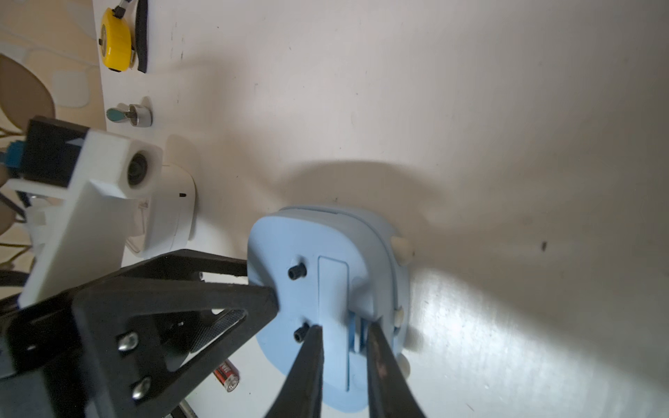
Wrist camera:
How far is the battery at pixel (226, 375) from my fingertips? A rough figure will do. I estimate 22cm.
